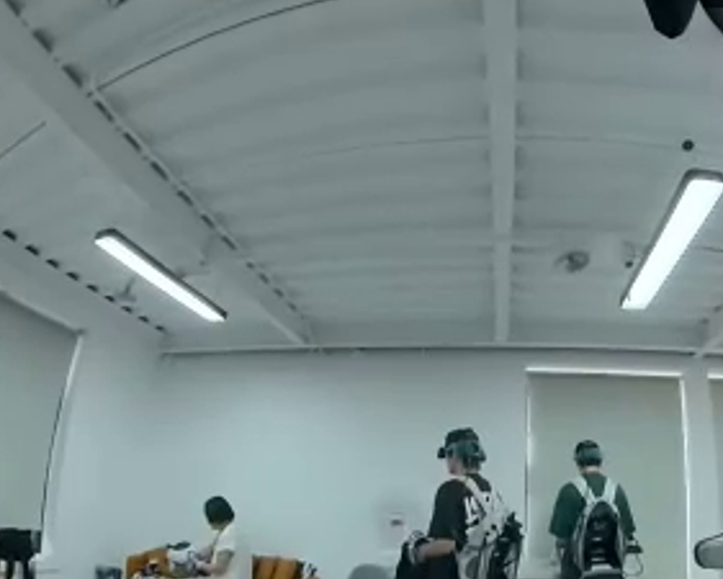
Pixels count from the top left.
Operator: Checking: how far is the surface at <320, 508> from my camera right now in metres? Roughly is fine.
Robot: 3.4 metres
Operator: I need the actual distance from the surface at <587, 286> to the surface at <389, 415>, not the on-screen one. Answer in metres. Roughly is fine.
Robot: 2.2 metres
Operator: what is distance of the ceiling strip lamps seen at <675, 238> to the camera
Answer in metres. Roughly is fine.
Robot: 1.7 metres
